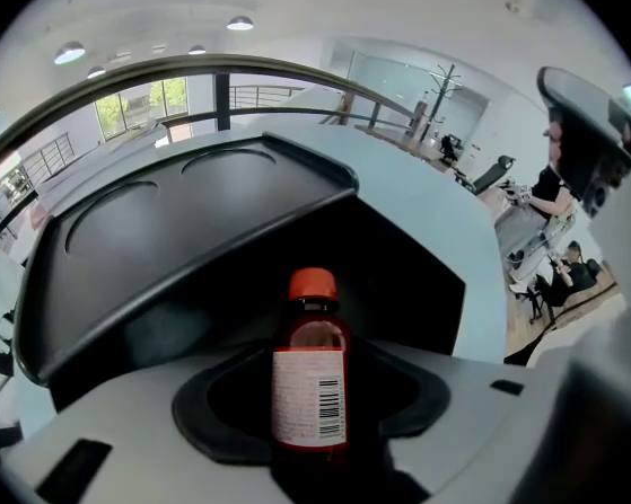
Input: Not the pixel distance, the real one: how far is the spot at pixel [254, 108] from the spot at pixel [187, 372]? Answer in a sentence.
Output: It comes to 1037 mm.
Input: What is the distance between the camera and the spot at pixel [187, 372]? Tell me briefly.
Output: Somewhere near 66 mm.
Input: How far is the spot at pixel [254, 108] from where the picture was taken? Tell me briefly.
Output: Depth: 691 mm.
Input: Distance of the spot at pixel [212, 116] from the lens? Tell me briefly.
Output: Approximately 566 mm.
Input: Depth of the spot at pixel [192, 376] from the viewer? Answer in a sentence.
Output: That's 65 mm.
